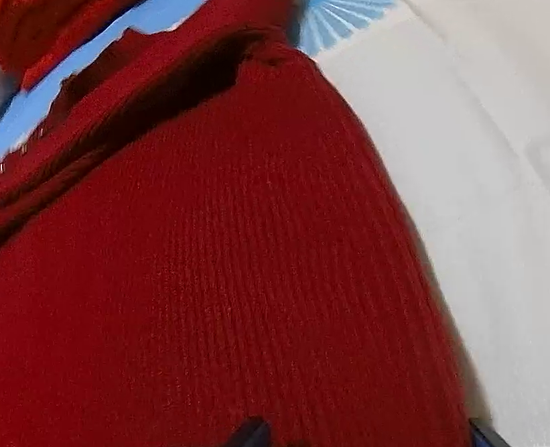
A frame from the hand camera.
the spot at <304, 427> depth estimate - 0.14 m
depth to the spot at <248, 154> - 0.29 m
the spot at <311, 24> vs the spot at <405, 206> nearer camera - the spot at <405, 206>
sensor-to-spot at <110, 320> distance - 0.26 m
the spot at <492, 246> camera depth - 0.19 m
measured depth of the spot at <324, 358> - 0.16 m
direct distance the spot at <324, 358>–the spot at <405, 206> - 0.09 m
